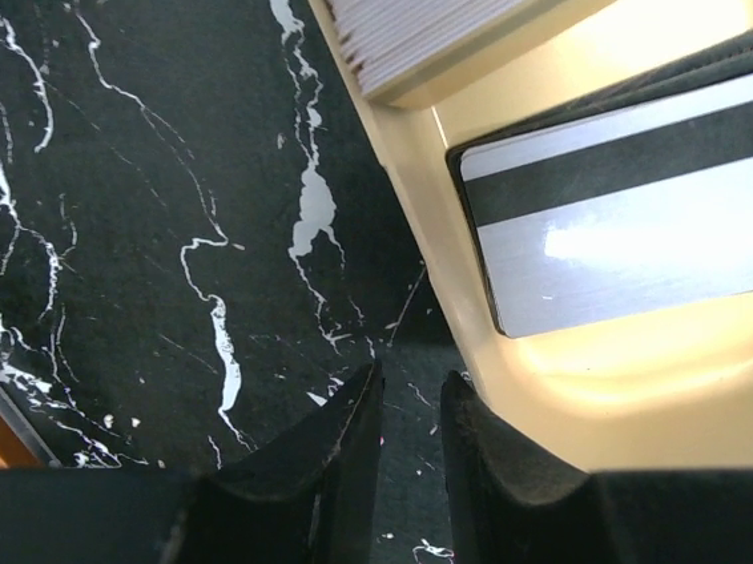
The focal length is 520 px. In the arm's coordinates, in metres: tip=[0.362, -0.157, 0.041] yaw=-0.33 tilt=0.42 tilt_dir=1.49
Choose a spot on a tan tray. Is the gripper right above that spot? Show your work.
Tan tray: at (640, 389)
Going straight down, the gripper lands at: (419, 338)
Error right in the picture ≈ 0.069 m
Error up in the picture ≈ -0.009 m
Picture right, in the arm's axes = (cos(yaw), sin(yaw)) = (cos(-0.33), sin(-0.33)) = (0.946, -0.324)
Picture up, in the arm's axes = (-sin(yaw), cos(yaw)) = (0.324, 0.946)
Move = error right × picture right + error up × picture up = 0.069 × (0.946, -0.324) + (-0.009) × (0.324, 0.946) = (0.062, -0.031) m
Goal = tip + move = (0.362, -0.157) + (0.062, -0.031) = (0.424, -0.188) m
Distance to move = √(0.062² + (-0.031)²) = 0.069 m
Lined up (within 0.02 m)? 0.069 ≥ 0.02, so no
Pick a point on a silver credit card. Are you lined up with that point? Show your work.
Silver credit card: at (665, 241)
Going straight down, the gripper lands at: (419, 338)
Error right in the picture ≈ 0.064 m
Error up in the picture ≈ 0.040 m
Picture right, in the arm's axes = (cos(yaw), sin(yaw)) = (cos(-0.33), sin(-0.33)) = (0.946, -0.324)
Picture up, in the arm's axes = (-sin(yaw), cos(yaw)) = (0.324, 0.946)
Move = error right × picture right + error up × picture up = 0.064 × (0.946, -0.324) + 0.040 × (0.324, 0.946) = (0.074, 0.017) m
Goal = tip + move = (0.362, -0.157) + (0.074, 0.017) = (0.436, -0.140) m
Distance to move = √(0.074² + 0.017²) = 0.076 m
Lined up (within 0.02 m)? 0.076 ≥ 0.02, so no
